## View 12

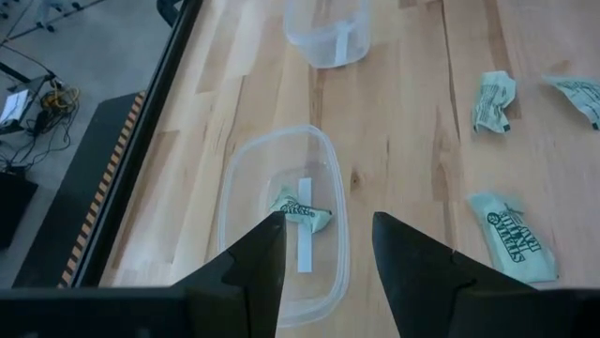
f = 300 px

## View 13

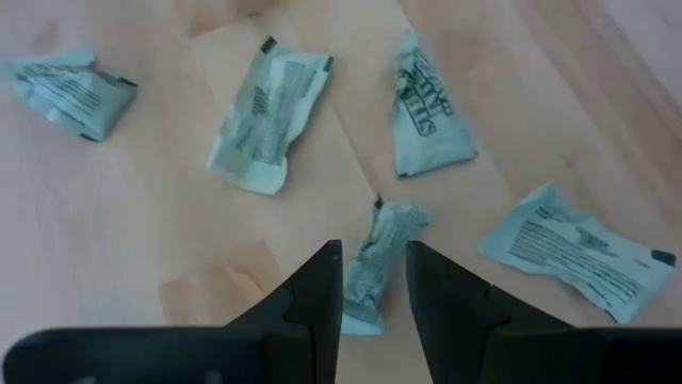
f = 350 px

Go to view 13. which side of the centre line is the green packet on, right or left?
left
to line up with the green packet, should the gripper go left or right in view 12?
right
